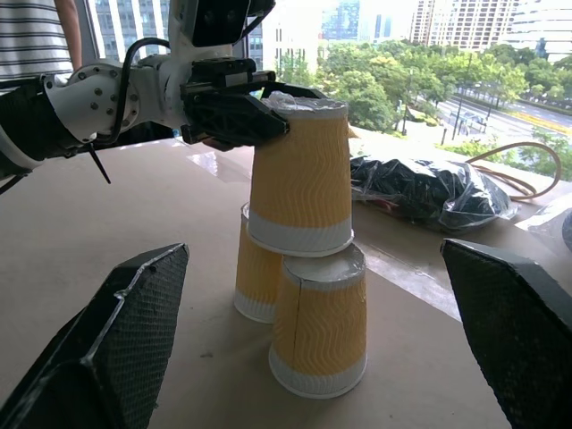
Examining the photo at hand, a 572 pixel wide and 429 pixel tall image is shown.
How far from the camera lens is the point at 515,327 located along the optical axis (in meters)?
0.069

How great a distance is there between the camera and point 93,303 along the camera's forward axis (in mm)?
67

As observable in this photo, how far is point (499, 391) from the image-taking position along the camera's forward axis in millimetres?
73

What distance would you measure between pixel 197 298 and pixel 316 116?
185 mm

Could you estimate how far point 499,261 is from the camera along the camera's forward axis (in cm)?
7.6

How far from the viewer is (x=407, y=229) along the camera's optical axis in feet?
1.439

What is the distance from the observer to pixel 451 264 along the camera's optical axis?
95 mm

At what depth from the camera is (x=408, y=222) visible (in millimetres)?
454

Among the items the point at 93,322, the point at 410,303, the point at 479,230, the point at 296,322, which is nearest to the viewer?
the point at 93,322

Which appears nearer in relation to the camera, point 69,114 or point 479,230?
point 69,114

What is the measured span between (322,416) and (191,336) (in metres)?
0.111

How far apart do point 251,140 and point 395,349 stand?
177 millimetres

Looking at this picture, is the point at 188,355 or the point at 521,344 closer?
the point at 521,344

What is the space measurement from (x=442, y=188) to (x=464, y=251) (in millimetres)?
352

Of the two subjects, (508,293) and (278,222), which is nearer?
(508,293)

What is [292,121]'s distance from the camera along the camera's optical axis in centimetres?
20.1

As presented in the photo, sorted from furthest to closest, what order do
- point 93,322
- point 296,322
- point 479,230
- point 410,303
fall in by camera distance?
point 479,230
point 410,303
point 296,322
point 93,322

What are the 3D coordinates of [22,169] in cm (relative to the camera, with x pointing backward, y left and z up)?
(-28.9, 21.3, 3.7)

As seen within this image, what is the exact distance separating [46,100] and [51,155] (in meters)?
0.047

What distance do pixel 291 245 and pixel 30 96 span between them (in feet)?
0.754

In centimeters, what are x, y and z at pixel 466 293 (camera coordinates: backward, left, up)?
(-8.7, -4.7, -2.0)

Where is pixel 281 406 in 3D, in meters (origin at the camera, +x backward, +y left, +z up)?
(-0.208, -0.001, -0.114)

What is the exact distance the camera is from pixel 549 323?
0.061 m
